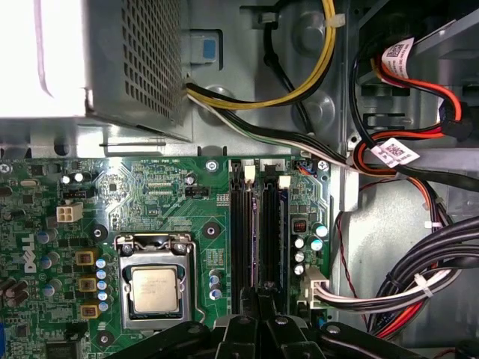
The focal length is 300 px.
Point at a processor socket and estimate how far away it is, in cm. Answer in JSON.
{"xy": [153, 287], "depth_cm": 19.6}
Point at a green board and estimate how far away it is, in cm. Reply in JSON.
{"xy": [165, 203], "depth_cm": 19.7}
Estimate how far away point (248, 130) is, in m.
0.187
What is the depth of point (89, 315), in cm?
19.5
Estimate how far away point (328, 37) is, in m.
0.130
